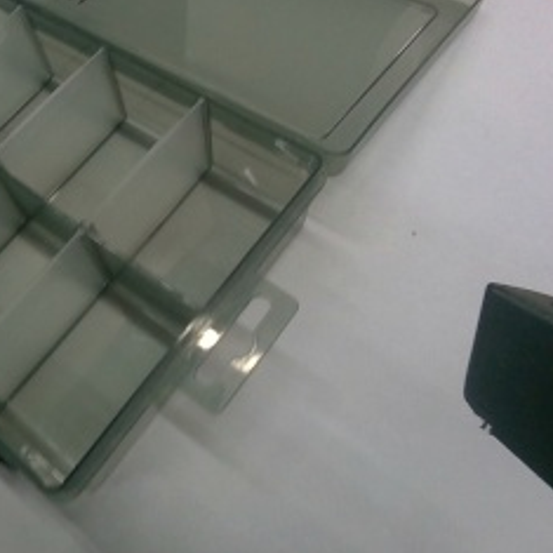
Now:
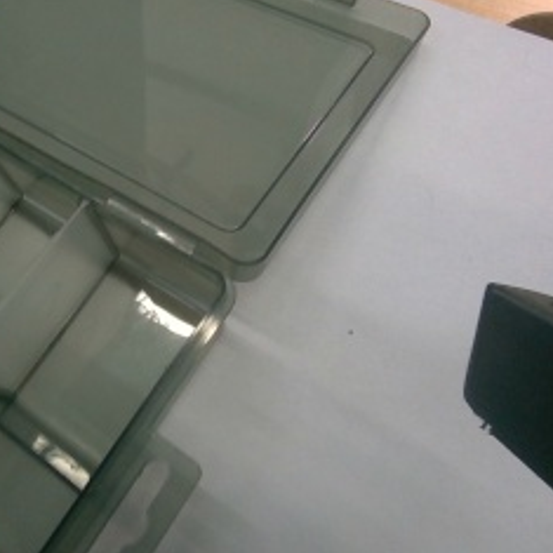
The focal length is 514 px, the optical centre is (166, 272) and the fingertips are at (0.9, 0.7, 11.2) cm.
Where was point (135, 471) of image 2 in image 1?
[243, 302]
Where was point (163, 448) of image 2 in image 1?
[267, 287]
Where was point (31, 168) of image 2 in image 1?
[149, 80]
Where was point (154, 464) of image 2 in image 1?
[258, 300]
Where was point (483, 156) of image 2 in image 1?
[531, 101]
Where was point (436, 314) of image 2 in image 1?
[486, 222]
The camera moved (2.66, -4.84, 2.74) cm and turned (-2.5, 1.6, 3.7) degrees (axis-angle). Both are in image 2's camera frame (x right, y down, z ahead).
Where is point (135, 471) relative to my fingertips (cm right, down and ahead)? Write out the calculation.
Same point in image 1: (243, 302)
Lens distortion: small
Without the rotation = (243, 302) rotated by (2.5, -1.6, -3.7) degrees = (229, 275)
Disparity in y = 275 - 471 = -196 px
Pixels from centre = 275 - 272 = 3 px
Depth = (focal length × move down - pixels from centre × move ahead) / disparity = (514 × (-4.84) - 3 × 2.74) / (-196) = (-2487.76 - 8.22) / (-196) = -2495.98 / (-196) = 12.7 cm
Right of the camera = (x - centre x) × depth / focal length = (135 - 166) × 12.7 / 514 = -0.8 cm
Down from the camera = (y - centre y) × depth / focal length = (471 - 272) × 12.7 / 514 = 4.9 cm
Offset = (right, down, depth) - fingertips = (-0.8, 4.9, 12.7) - (0.9, 0.7, 11.2) = (-1.7, 4.2, 1.5) cm
Between the fingers? no
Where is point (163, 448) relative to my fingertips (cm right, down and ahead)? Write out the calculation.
Same point in image 1: (267, 287)
Lens distortion: small
Without the rotation = (267, 287) rotated by (2.5, -1.6, -3.7) degrees = (252, 259)
Disparity in y = 259 - 448 = -189 px
Pixels from centre = 259 - 272 = -13 px
Depth = (focal length × move down - pixels from centre × move ahead) / disparity = (514 × (-4.84) - (-13) × 2.74) / (-189) = (-2487.76 - (-35.62)) / (-189) = -2452.14 / (-189) = 13.0 cm
Right of the camera = (x - centre x) × depth / focal length = (163 - 166) × 13.0 / 514 = -0.1 cm
Down from the camera = (y - centre y) × depth / focal length = (448 - 272) × 13.0 / 514 = 4.5 cm
Offset = (right, down, depth) - fingertips = (-0.1, 4.5, 13.0) - (0.9, 0.7, 11.2) = (-1.0, 3.8, 1.8) cm
Between the fingers? no
